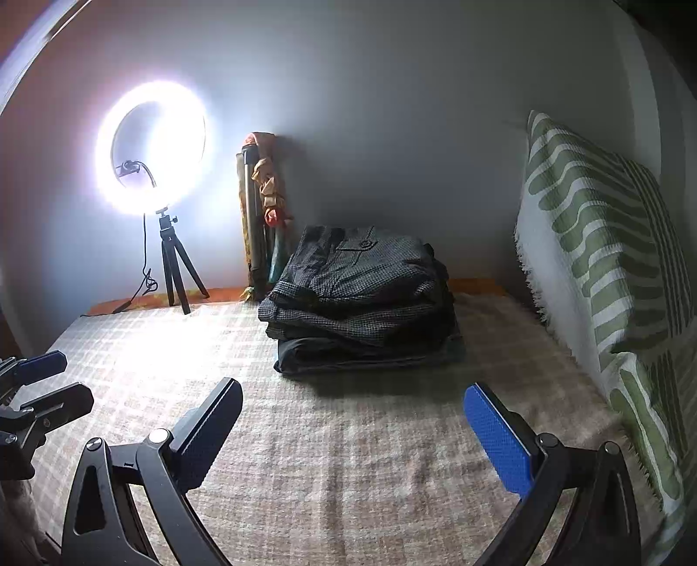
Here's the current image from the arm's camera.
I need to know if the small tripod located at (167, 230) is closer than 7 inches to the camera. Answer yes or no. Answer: no
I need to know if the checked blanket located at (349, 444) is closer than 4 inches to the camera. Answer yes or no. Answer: no
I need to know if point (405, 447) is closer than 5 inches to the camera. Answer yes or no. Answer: no
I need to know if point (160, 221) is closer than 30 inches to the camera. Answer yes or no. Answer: yes
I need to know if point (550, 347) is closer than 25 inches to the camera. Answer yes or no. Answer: yes
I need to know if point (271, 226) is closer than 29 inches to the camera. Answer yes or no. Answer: yes
